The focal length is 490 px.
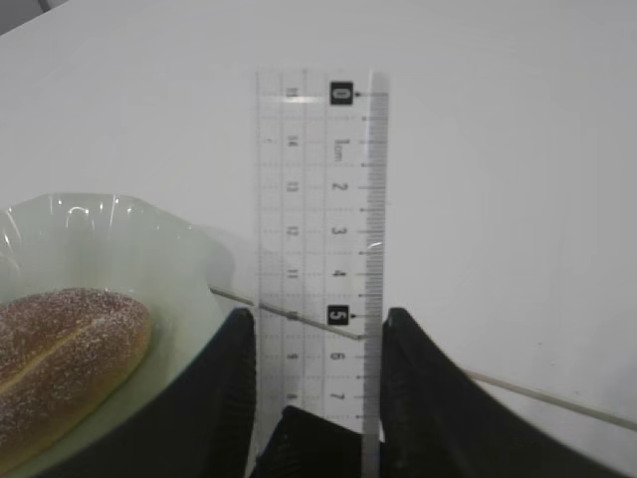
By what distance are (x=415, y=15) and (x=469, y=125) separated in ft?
0.806

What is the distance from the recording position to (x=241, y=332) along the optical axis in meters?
0.103

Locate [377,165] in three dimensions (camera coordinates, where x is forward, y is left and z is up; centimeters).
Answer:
(11.8, -1.4, 1.3)

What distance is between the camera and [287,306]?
124mm

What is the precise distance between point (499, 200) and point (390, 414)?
0.277m

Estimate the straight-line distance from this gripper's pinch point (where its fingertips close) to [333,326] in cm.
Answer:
0.6

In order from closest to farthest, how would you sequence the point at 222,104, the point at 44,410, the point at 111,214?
the point at 44,410 → the point at 111,214 → the point at 222,104

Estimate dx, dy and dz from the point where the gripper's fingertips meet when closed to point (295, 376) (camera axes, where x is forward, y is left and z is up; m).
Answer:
(0.007, 0.005, -0.016)

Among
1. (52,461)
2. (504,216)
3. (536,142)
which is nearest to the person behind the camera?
(52,461)

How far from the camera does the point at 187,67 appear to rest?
55.3cm

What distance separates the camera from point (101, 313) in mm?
246

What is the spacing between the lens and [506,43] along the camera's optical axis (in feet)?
1.731

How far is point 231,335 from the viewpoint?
0.335 ft

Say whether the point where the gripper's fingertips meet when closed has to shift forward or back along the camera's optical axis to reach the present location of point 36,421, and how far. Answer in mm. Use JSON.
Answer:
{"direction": "forward", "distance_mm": 92}

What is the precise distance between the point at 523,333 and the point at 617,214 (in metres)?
0.125

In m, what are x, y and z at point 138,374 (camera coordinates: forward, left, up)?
(0.266, 0.098, -0.084)

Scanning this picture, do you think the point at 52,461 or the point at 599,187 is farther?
the point at 599,187

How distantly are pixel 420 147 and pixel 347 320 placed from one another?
306 mm

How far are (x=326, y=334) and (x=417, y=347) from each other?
34mm

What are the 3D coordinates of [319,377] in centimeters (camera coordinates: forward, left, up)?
(12.7, 0.0, -4.1)

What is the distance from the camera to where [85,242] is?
308 mm

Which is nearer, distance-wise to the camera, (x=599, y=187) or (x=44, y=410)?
(x=44, y=410)

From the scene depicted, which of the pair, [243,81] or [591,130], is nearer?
[591,130]

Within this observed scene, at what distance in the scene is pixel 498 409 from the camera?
7.6 cm

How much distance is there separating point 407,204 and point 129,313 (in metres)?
0.201

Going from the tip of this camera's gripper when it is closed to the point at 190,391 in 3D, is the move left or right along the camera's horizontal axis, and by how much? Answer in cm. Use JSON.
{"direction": "left", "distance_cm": 2.0}

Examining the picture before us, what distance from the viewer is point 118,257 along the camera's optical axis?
30.5cm
